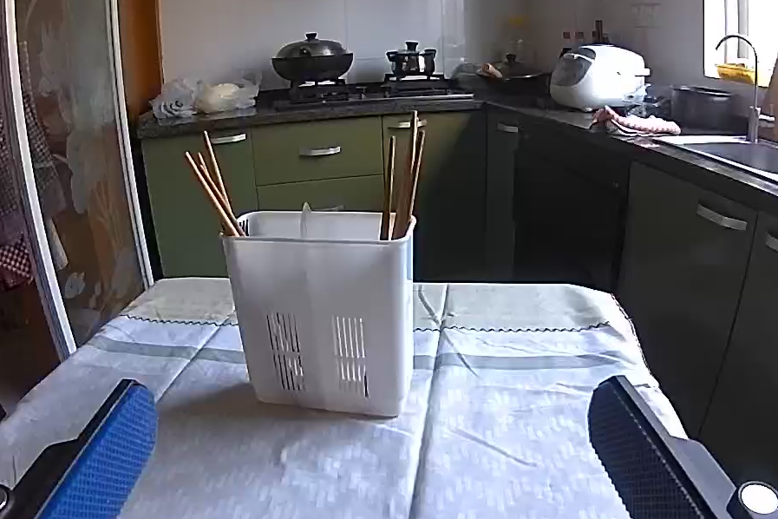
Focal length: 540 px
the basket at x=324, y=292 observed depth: 39.2 centimeters
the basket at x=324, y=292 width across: 14.0 centimeters
